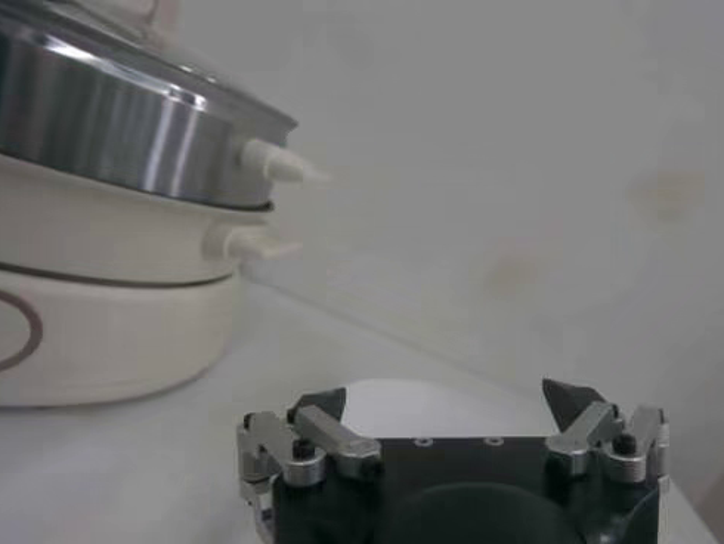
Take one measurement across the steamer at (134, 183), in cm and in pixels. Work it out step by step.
Real size ≈ 22.6 cm
Endpoints: (134, 31), (134, 396)
Size in the image = 396 - 31 = 365 px
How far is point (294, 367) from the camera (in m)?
0.49
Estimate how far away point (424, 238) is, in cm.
65.9
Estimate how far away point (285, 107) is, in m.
0.66
